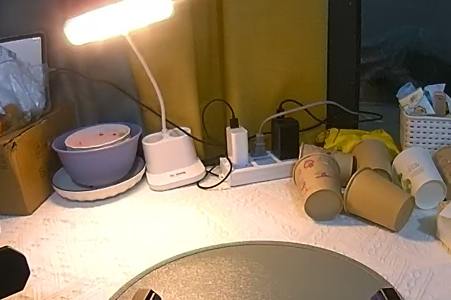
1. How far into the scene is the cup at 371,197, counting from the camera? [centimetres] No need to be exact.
46 cm
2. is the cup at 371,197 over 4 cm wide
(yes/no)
yes
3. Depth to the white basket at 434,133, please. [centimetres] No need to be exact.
55 cm
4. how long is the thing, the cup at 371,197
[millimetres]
92 mm
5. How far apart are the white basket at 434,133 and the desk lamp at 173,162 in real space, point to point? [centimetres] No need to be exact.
45 cm
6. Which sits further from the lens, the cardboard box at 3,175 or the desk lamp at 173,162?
the desk lamp
